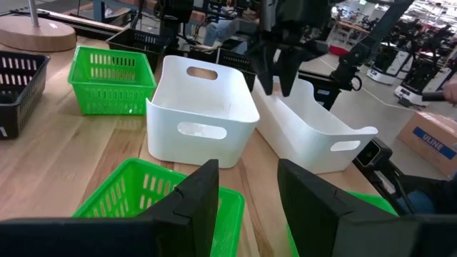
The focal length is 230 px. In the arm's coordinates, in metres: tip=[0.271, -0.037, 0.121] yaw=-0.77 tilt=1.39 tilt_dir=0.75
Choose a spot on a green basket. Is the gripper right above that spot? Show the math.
Green basket: pixel (141, 181)
Going straight down, the gripper lands: below the image
Gap right in the image ≈ -0.070 m
Gap up in the image ≈ 0.075 m
Image right, in the arm's axes = (cos(yaw), sin(yaw)) = (cos(-0.77), sin(-0.77)) = (0.718, -0.696)
Image up, in the arm's axes = (-sin(yaw), cos(yaw)) = (0.696, 0.718)
Move = gap right · image right + gap up · image up = -0.070 · (0.718, -0.696) + 0.075 · (0.696, 0.718) = (0.002, 0.103) m
New position = tip + move = (0.271, -0.037) + (0.002, 0.103) = (0.273, 0.066) m
Length of the move = √(0.002² + 0.103²) = 0.103 m
Lined up (within 0.02 m)? 0.103 ≥ 0.02, so no
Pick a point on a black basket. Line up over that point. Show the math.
Black basket: pixel (23, 66)
Going straight down, the gripper lands: below the image
Gap right in the image ≈ -0.299 m
Gap up in the image ≈ 0.249 m
Image right, in the arm's axes = (cos(yaw), sin(yaw)) = (cos(-0.77), sin(-0.77)) = (0.718, -0.696)
Image up, in the arm's axes = (-sin(yaw), cos(yaw)) = (0.696, 0.718)
Move = gap right · image right + gap up · image up = -0.299 · (0.718, -0.696) + 0.249 · (0.696, 0.718) = (-0.041, 0.387) m
New position = tip + move = (0.271, -0.037) + (-0.041, 0.387) = (0.230, 0.350) m
Length of the move = √((-0.041)² + 0.387²) = 0.389 m
Lined up before moving (within 0.02 m)? 0.389 ≥ 0.02, so no
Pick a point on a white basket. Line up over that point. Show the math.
White basket: pixel (188, 98)
Going straight down, the gripper lands: below the image
Gap right in the image ≈ -0.061 m
Gap up in the image ≈ 0.304 m
Image right, in the arm's axes = (cos(yaw), sin(yaw)) = (cos(-0.77), sin(-0.77)) = (0.718, -0.696)
Image up, in the arm's axes = (-sin(yaw), cos(yaw)) = (0.696, 0.718)
Move = gap right · image right + gap up · image up = -0.061 · (0.718, -0.696) + 0.304 · (0.696, 0.718) = (0.168, 0.261) m
New position = tip + move = (0.271, -0.037) + (0.168, 0.261) = (0.439, 0.224) m
Length of the move = √(0.168² + 0.261²) = 0.310 m
Lined up before moving (within 0.02 m)? 0.310 ≥ 0.02, so no
